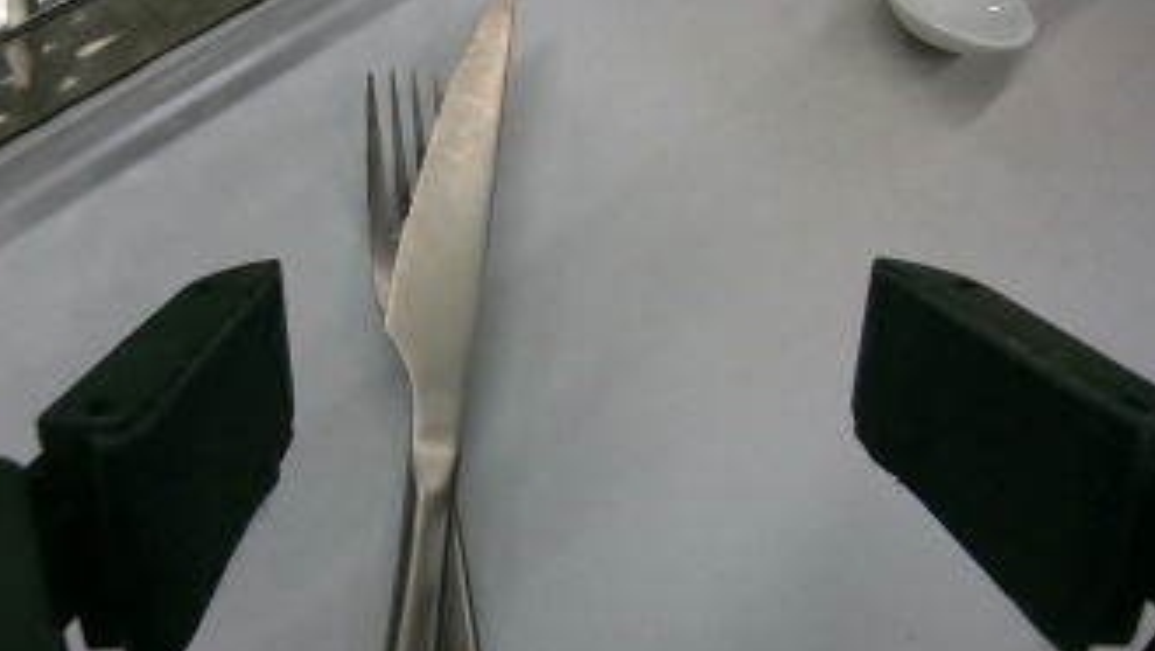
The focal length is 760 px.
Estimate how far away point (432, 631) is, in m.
0.156
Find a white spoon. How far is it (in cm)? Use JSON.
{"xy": [960, 8], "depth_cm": 21.6}
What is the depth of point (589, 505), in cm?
17.2
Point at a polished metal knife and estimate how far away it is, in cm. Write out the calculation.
Pixel: (446, 239)
Edges: (385, 317), (472, 328)
Apparent span = sqrt((472 - 385)^2 + (328 - 317)^2) = 88 px
True span: about 1.9 cm
Distance = focal length * true span / apparent span = 760 * 1.9 / 88 = 16.4 cm
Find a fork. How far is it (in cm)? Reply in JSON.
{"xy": [386, 201], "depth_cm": 19.6}
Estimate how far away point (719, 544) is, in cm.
17.0
